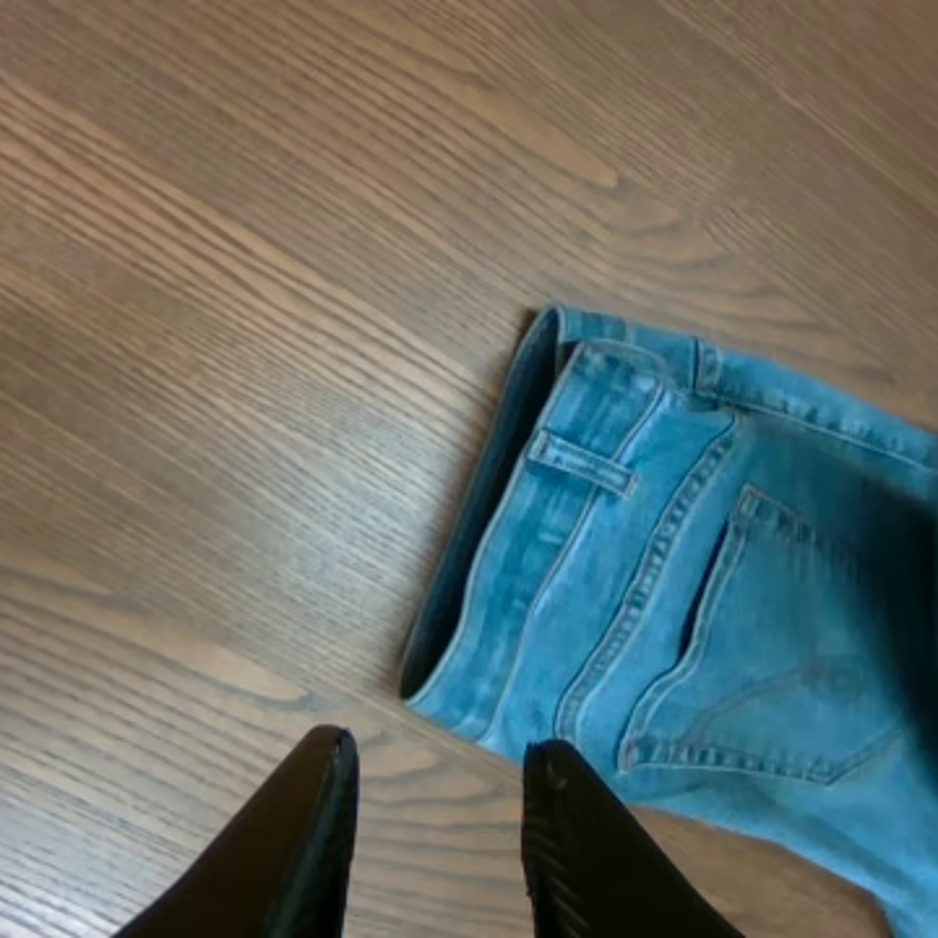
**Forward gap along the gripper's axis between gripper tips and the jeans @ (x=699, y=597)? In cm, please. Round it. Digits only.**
27

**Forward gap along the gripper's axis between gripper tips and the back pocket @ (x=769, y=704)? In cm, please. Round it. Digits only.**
25

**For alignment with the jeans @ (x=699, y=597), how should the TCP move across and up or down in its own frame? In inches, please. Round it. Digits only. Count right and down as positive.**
(5, 6)

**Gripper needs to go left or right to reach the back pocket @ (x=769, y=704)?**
right

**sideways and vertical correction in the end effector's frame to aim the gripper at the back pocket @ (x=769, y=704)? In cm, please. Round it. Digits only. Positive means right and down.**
(16, 21)

